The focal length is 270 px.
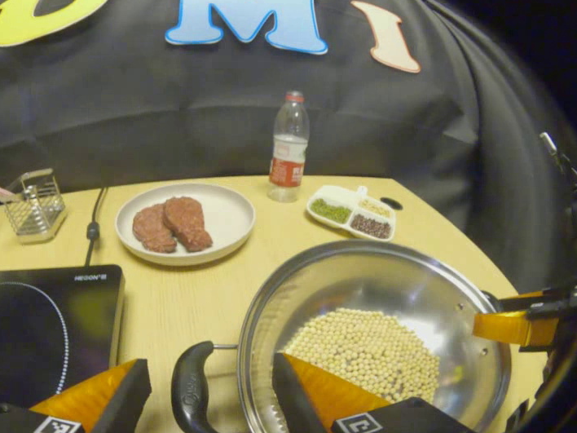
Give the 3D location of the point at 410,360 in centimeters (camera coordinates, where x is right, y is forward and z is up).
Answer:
(14.4, 21.4, -15.5)

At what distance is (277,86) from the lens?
0.504 meters

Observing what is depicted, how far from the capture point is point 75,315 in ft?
0.482

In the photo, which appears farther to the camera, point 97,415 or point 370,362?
point 370,362

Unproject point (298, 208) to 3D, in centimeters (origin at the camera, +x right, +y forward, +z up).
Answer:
(1.9, 47.7, 1.7)

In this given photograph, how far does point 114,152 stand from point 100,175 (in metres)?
0.069

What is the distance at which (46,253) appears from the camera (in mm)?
263

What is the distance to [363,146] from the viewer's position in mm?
657

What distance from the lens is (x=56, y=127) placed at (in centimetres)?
33.7

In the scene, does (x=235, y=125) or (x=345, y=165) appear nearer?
(x=235, y=125)

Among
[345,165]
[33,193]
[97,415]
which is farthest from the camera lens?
[345,165]

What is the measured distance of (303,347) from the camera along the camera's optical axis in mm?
212

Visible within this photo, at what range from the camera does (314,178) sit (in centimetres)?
61.6

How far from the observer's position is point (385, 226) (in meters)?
0.439

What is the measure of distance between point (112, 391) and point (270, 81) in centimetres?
59.6

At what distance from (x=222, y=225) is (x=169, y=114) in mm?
292

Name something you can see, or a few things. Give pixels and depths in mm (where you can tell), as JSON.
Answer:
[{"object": "wire holder", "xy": [33, 204]}, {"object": "power cable", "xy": [94, 224]}, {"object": "steel pot", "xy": [376, 285], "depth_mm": 274}, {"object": "water bottle", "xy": [286, 151]}, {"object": "black induction cooktop", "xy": [10, 334], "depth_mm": 98}]

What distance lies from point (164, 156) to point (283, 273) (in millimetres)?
438
